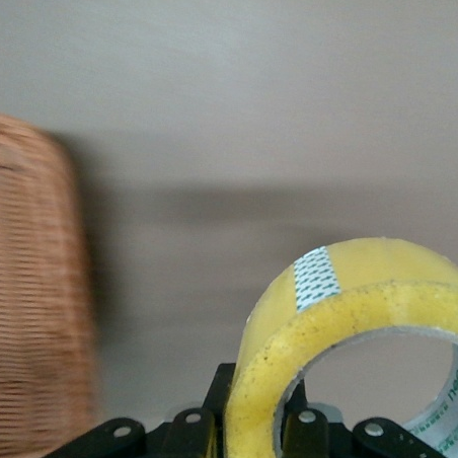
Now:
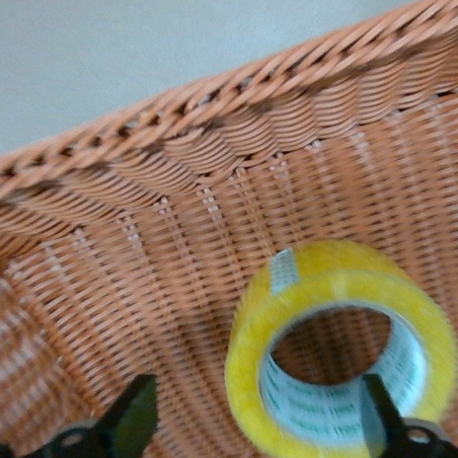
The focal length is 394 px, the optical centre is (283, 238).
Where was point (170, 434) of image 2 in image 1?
out of view
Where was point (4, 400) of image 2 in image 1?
out of view
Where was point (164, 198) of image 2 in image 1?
out of view
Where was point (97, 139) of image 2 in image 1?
out of view
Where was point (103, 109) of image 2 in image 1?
out of view
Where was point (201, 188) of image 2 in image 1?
out of view
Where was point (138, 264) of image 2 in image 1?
out of view
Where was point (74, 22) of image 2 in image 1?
out of view
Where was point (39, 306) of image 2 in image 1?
out of view
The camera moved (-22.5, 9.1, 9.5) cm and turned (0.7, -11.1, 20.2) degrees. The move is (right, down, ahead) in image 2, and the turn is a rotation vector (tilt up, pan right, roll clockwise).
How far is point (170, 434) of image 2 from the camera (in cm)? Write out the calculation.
Same point in image 1: out of view, so can't triangulate
Depth ≈ 24.4 cm
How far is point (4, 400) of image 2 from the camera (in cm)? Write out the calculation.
Same point in image 1: out of view, so can't triangulate
Depth ≈ 19.6 cm
